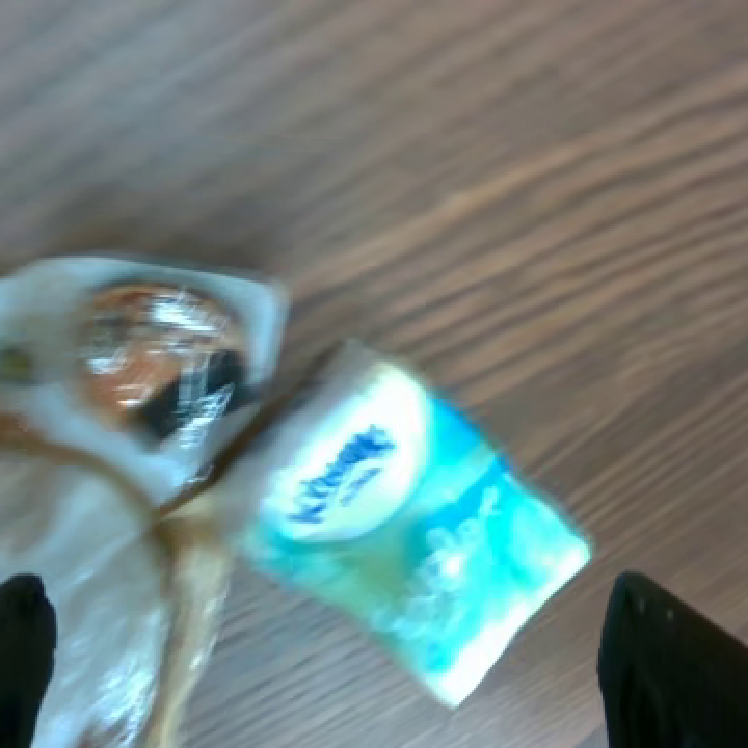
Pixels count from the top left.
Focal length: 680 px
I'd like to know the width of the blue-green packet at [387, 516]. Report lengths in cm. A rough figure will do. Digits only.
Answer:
7
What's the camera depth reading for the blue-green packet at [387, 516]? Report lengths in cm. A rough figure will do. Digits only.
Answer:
14
